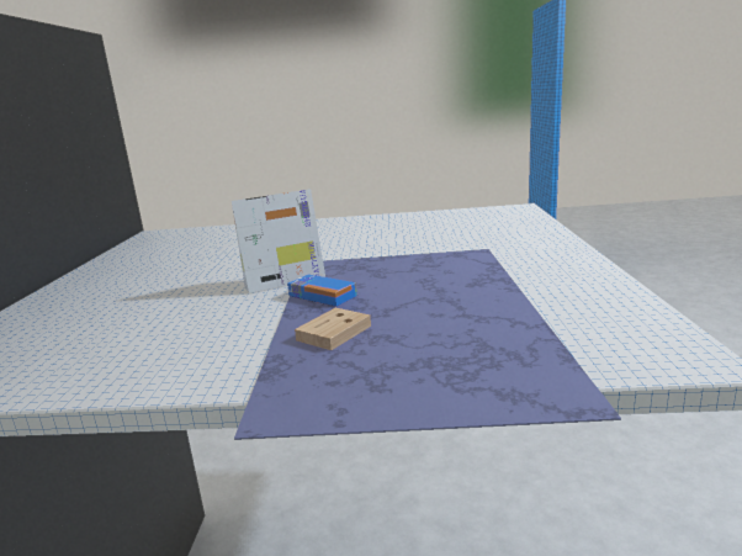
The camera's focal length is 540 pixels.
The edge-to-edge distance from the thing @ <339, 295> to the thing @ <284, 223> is 30 millimetres.
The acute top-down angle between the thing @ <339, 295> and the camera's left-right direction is 37°.
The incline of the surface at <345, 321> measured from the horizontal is 1°.
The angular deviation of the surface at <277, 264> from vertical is 11°.
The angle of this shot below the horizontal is 18°.
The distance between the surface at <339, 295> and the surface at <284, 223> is 167 millimetres.
